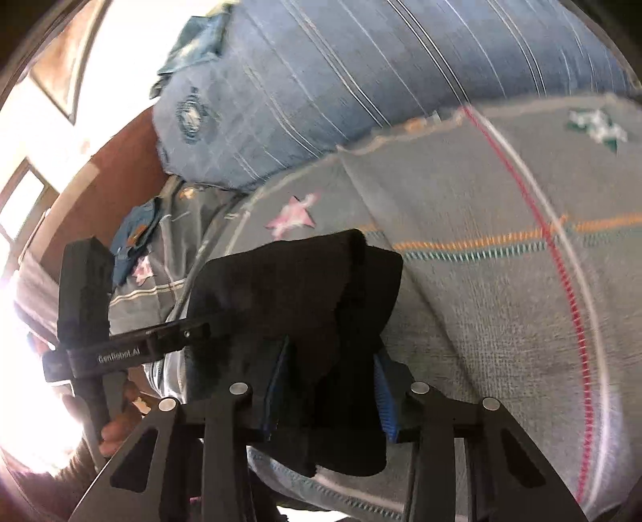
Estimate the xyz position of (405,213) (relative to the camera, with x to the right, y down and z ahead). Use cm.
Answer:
(6.4, -5.2, 19.1)

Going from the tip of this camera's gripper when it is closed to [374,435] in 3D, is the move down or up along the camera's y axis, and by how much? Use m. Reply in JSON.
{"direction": "down", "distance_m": 0.037}

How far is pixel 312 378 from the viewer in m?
0.105

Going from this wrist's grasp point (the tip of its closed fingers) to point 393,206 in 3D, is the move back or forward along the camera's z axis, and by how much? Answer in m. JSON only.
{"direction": "forward", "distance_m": 0.076}

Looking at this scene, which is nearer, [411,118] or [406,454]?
[406,454]

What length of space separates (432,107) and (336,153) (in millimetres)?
190

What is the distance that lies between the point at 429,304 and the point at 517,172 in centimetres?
13.4

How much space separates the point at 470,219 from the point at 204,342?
218 millimetres

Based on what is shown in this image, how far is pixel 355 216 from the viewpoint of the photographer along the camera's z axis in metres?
0.231

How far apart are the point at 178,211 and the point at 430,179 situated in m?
0.617

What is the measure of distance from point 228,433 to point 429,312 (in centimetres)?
12.5

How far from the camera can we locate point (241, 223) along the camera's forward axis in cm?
44.6

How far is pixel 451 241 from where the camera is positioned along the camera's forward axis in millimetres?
152

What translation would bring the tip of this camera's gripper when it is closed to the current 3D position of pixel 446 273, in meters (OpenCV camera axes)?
(0.074, -0.038, 0.015)

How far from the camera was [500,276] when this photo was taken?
12.1 cm

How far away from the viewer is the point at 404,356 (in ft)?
0.446

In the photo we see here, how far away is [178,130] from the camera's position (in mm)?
531

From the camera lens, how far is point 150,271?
47.5 cm

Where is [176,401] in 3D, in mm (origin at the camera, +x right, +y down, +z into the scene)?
(-52, 43, 66)

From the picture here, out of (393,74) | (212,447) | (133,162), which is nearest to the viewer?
(212,447)

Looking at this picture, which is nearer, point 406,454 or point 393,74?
point 406,454

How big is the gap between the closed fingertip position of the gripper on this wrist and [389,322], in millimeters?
46

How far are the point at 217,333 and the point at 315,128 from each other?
0.415 m

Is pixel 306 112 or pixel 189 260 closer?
pixel 306 112

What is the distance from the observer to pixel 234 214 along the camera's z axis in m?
0.521

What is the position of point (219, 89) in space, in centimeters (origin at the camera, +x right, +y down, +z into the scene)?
(-24.9, -43.3, 41.1)

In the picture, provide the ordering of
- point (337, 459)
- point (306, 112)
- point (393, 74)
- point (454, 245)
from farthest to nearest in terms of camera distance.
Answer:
1. point (306, 112)
2. point (393, 74)
3. point (454, 245)
4. point (337, 459)
